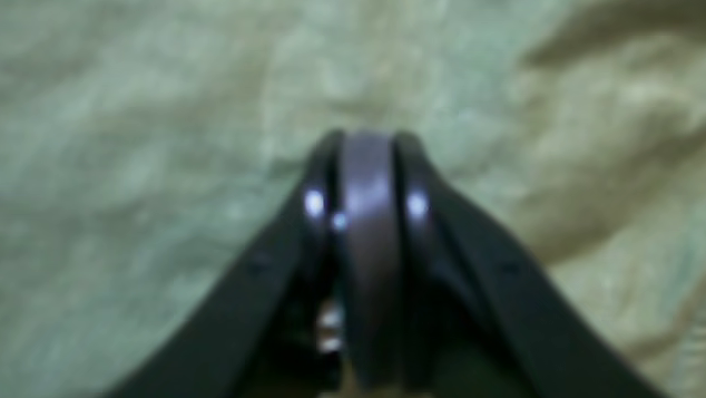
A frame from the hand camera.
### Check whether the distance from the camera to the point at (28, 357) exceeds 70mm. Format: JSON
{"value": true}

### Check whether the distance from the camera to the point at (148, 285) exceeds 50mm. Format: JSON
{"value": true}

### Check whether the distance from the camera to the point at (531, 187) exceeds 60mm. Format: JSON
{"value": true}

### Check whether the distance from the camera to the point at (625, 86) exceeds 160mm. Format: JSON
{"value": false}

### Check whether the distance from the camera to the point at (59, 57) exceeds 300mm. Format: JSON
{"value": false}

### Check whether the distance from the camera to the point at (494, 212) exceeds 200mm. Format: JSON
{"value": false}

